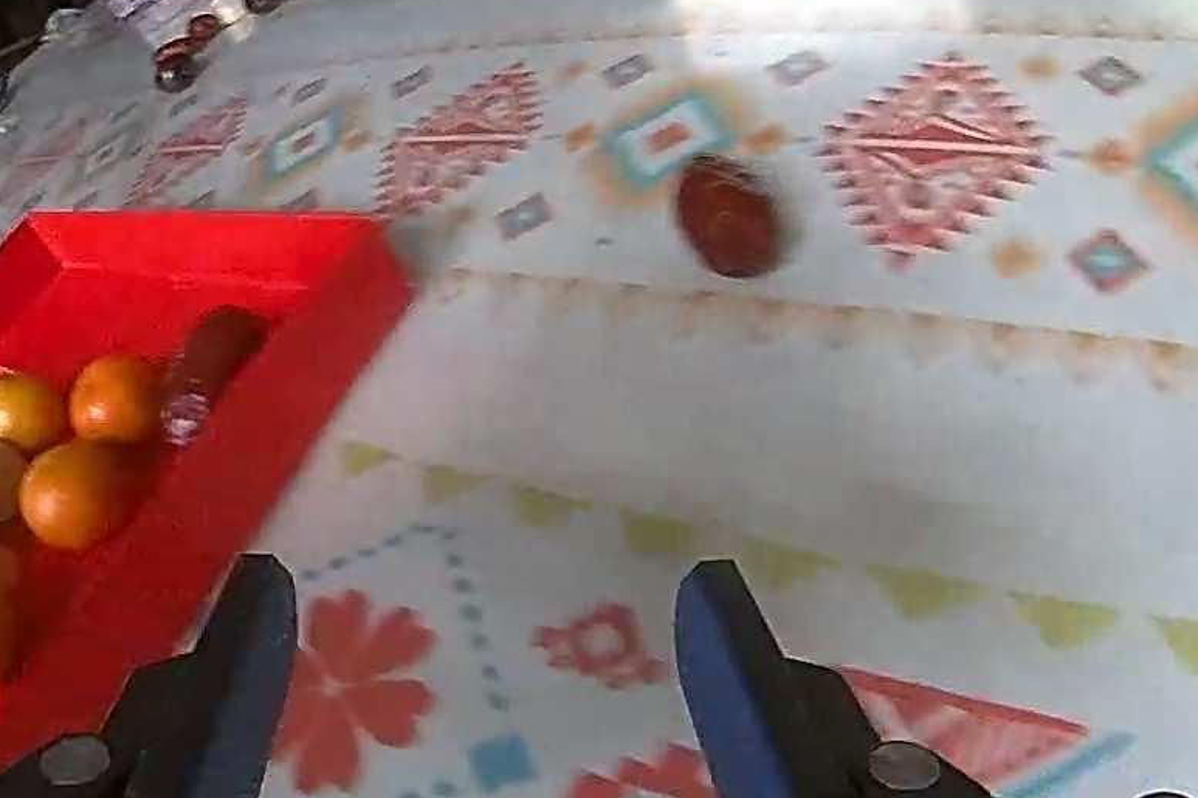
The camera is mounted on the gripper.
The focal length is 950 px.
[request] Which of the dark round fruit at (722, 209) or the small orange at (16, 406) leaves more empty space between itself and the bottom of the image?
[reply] the dark round fruit
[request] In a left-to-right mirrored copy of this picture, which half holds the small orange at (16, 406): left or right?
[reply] right
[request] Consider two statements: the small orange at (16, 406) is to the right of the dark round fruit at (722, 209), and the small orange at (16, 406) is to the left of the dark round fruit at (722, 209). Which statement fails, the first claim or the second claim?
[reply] the first claim
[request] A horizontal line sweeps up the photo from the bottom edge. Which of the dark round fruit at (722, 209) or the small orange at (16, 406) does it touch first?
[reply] the small orange
